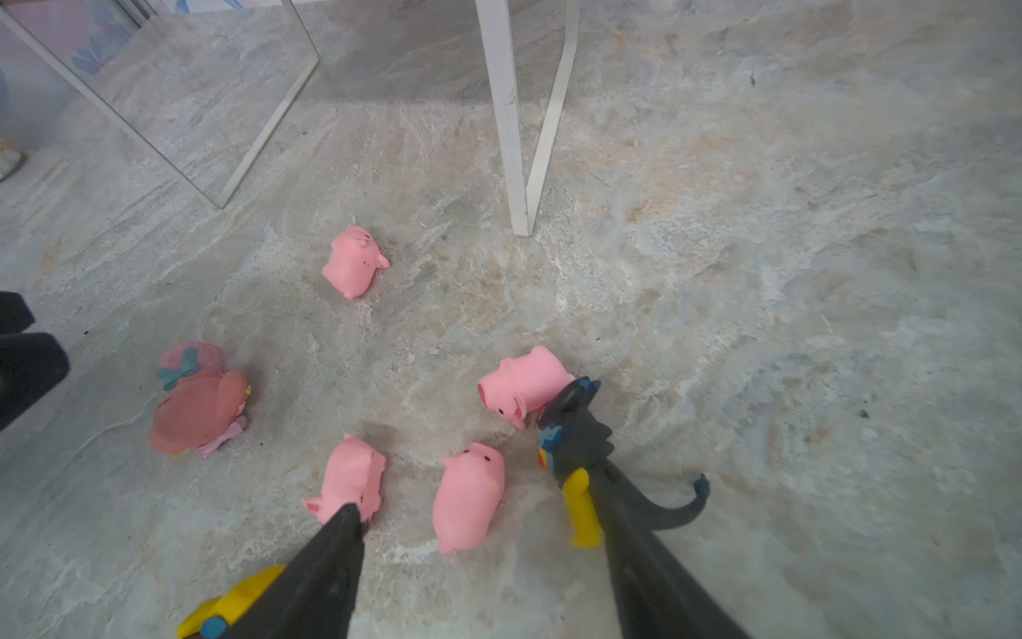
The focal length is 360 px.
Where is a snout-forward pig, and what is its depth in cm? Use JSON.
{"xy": [526, 384], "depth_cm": 18.3}
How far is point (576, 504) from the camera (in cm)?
15.4
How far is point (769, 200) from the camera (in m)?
0.233
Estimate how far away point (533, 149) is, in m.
0.288
